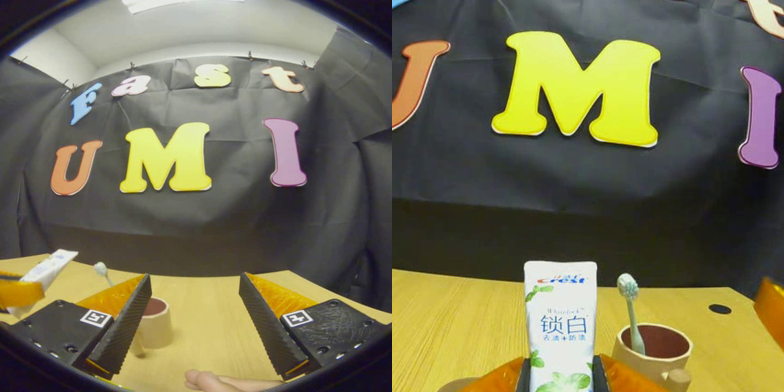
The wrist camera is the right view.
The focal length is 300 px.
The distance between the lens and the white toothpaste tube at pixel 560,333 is 4.5 inches.
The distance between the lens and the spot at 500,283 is 22.3 inches.
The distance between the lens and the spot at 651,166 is 25.3 inches.
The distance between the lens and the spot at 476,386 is 3.6 inches.
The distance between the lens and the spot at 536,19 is 23.4 inches.
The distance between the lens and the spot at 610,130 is 24.6 inches.
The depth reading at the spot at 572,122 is 24.0 inches.
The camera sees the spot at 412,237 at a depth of 20.8 inches.
